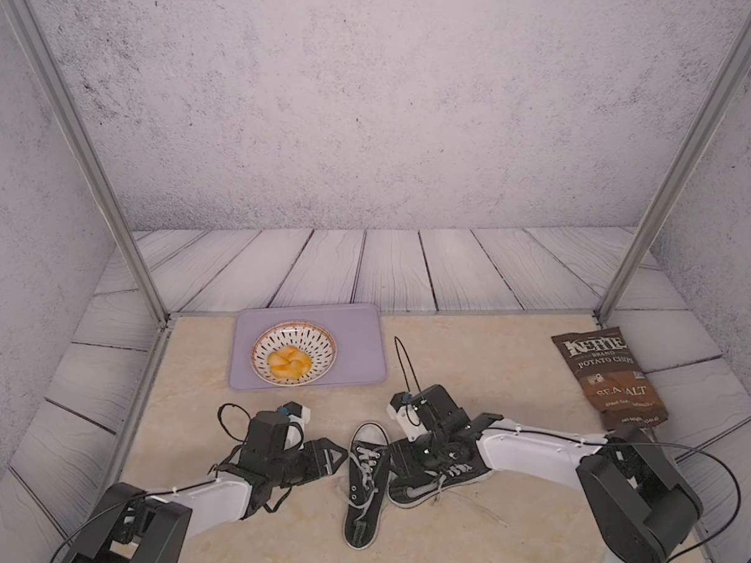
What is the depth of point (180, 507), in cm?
48.6
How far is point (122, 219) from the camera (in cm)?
103.7
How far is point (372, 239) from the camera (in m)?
1.091
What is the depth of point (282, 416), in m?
0.770
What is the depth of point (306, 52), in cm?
81.0
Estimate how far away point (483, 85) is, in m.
0.850
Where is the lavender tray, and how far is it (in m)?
(319, 343), 1.152 m
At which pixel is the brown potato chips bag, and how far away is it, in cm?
(626, 401), 102.1 cm
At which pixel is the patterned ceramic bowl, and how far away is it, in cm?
(286, 353), 110.6 cm
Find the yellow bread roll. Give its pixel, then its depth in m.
(286, 363), 1.082 m
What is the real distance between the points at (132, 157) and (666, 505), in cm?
105.8
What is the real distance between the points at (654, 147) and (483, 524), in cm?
81.5
